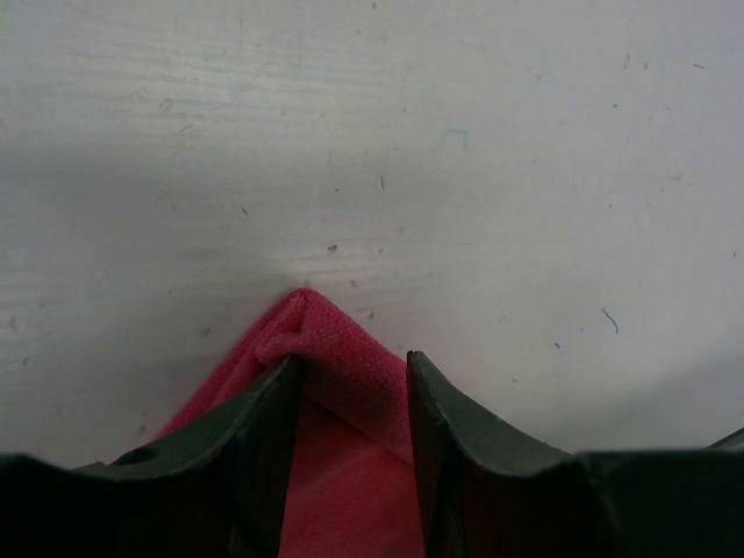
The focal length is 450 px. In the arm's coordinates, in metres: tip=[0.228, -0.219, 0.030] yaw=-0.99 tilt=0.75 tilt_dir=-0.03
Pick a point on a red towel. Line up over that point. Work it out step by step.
Red towel: pixel (352, 506)
Where the gripper would land: (346, 350)
Offset right in the image ≈ 0.006 m
Offset up in the image ≈ -0.072 m
Image right, in the arm's axes = (cos(yaw), sin(yaw)) = (cos(-0.99), sin(-0.99)) = (0.549, -0.836)
Image up, in the arm's axes = (-sin(yaw), cos(yaw)) = (0.836, 0.549)
Move = offset right × image right + offset up × image up = 0.006 × (0.549, -0.836) + (-0.072) × (0.836, 0.549) = (-0.057, -0.045) m
Goal = tip + move = (0.228, -0.219) + (-0.057, -0.045) = (0.171, -0.264) m
Length of the move = √((-0.057)² + (-0.045)²) = 0.073 m
Lined up already (within 0.02 m)? 0.073 ≥ 0.02, so no
